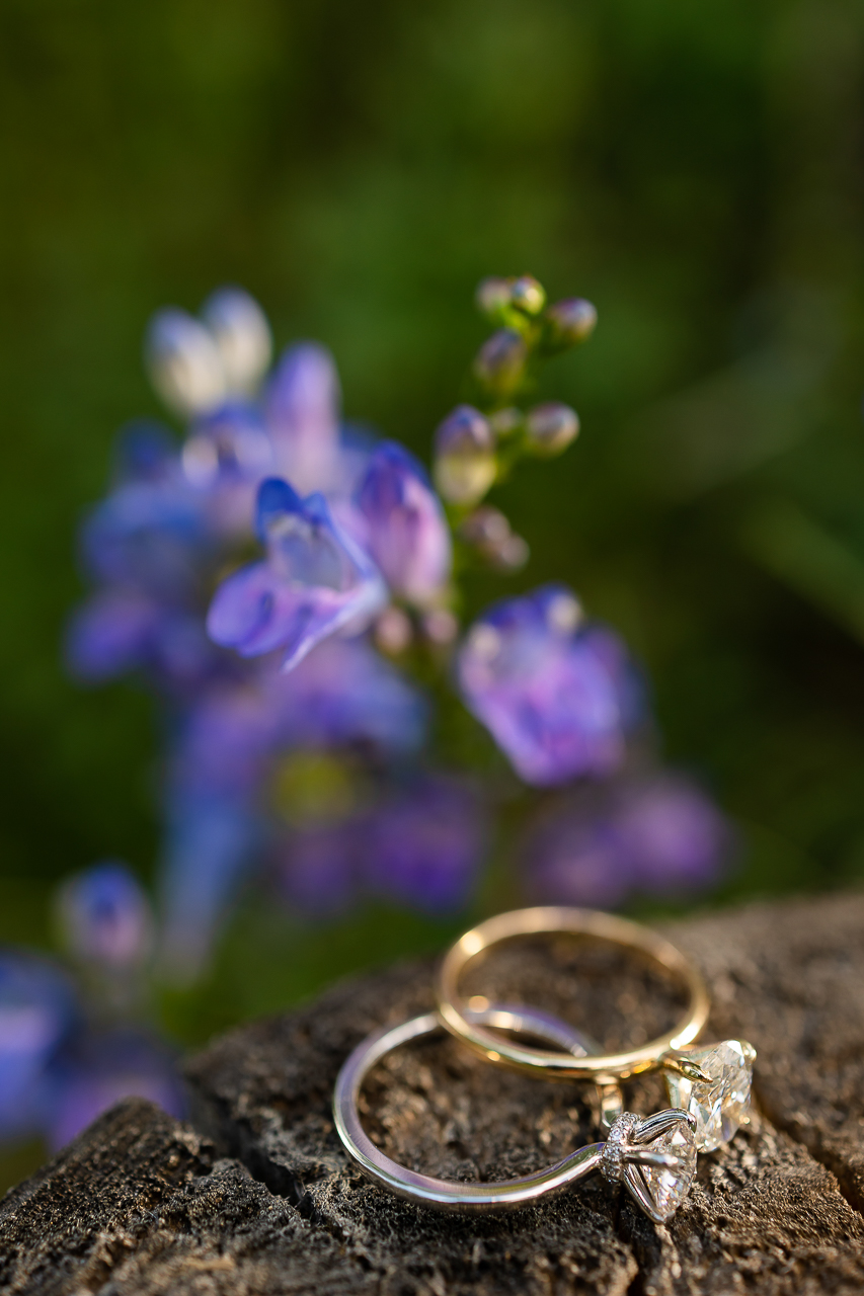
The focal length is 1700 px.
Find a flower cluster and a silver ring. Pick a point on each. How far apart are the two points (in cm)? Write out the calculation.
Flower cluster: pixel (347, 624), depth ≈ 15.6 cm
Silver ring: pixel (617, 1158), depth ≈ 11.4 cm
Offset in the image plane ≈ 4.2 cm
Depth offset = 15.6 - 11.4 = 4.2 cm
Distance = sqrt(offset in the image plane^2 + depth offset^2) = sqrt(4.2^2 + 4.2^2) = 5.9 cm
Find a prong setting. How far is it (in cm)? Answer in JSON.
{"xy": [652, 1158], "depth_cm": 11.2}
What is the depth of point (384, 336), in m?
0.216
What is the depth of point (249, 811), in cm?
19.1
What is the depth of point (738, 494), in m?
0.227
